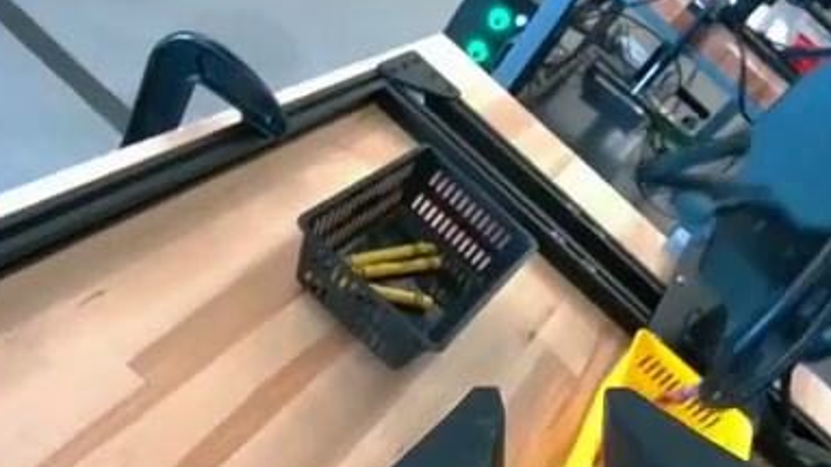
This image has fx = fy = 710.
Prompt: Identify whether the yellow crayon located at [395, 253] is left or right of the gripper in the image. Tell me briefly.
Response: That's left.

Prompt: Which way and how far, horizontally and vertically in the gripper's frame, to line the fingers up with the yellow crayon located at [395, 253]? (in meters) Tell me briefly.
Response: The gripper should go 0.081 meters left and 0.081 meters down.

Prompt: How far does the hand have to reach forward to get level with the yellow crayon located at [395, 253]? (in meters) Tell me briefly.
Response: Looks like 0.379 meters.

